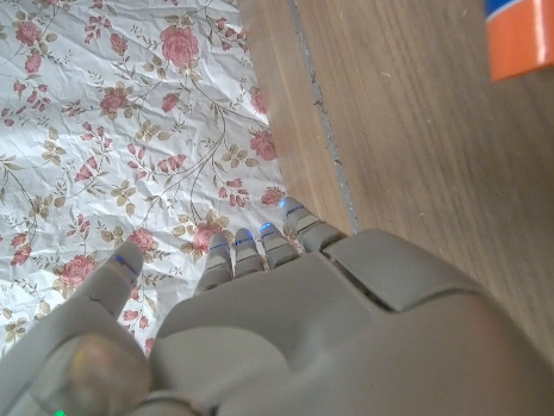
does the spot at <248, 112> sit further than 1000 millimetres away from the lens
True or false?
False.

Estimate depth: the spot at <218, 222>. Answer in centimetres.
About 48.8 centimetres from the camera.

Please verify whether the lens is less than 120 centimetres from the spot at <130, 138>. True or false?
True.

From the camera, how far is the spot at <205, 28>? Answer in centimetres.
The depth is 55.5 centimetres.

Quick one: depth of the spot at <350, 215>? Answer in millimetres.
I'd estimate 275 millimetres.

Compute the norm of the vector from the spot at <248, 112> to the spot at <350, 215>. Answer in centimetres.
35.8 centimetres or so.

